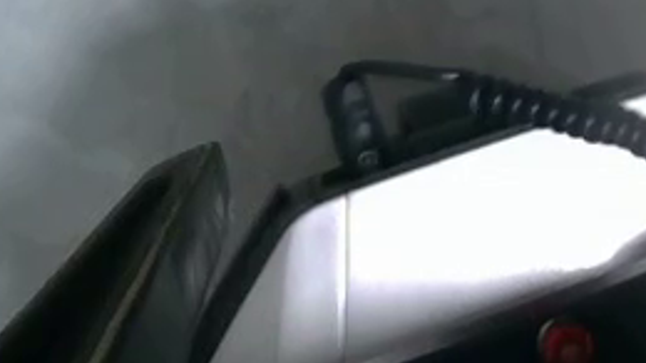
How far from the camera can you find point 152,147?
608mm

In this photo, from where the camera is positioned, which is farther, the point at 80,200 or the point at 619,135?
the point at 80,200

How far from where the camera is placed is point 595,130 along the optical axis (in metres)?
0.403

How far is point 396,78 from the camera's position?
431 millimetres

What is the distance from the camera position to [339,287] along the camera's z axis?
0.403m

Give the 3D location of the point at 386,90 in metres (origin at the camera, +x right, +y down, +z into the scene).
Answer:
(0.034, -0.048, 0.430)

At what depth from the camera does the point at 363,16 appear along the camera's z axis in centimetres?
58.8

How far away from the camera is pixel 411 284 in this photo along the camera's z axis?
1.342ft

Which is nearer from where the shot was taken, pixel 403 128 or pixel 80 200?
pixel 403 128

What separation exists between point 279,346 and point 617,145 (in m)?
0.202

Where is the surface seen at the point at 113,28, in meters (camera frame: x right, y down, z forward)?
(-0.138, -0.102, 0.581)

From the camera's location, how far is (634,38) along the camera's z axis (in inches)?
23.89

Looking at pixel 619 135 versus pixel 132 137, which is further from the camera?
pixel 132 137

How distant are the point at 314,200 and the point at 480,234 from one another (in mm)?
87

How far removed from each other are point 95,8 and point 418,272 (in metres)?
0.305

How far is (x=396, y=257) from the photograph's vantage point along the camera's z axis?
1.325 ft

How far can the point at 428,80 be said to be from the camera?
44.1cm

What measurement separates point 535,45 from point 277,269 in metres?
0.311

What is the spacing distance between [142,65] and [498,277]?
0.304 m

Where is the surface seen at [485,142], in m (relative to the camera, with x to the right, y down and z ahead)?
(0.082, -0.019, 0.401)

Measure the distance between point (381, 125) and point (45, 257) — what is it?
1.049 ft
